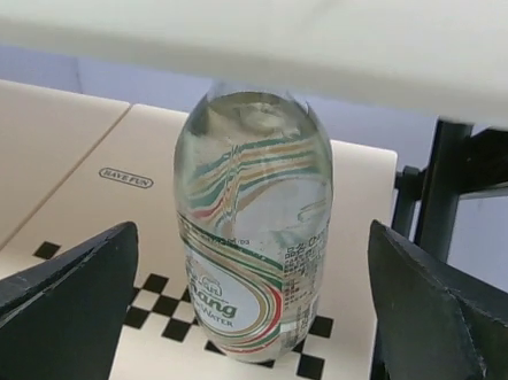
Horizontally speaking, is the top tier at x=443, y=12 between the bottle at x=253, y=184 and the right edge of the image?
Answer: Yes.
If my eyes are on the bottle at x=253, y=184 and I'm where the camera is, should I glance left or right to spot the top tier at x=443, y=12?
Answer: Right.
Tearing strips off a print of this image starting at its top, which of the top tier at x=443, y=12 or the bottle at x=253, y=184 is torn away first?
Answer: The top tier.
